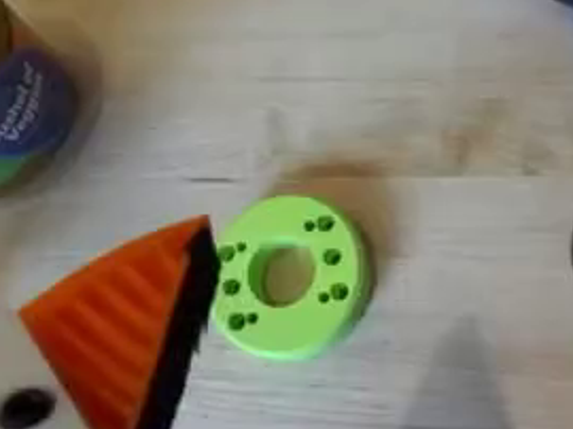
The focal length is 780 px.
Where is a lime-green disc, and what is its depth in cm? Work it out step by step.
Position in the image: (283, 332)
Opposite edges: (288, 360), (297, 197)
Size in pixels = √((297 − 288)² + (360 − 197)²) = 163 px
Real size ≈ 8.9 cm
Distance from the camera = focal length × real size / size in pixels = 780 × 8.9 / 163 = 42.6 cm
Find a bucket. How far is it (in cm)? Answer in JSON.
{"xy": [1, 128], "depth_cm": 45.3}
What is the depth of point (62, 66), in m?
0.538
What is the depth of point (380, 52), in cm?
47.6
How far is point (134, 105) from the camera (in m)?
0.511
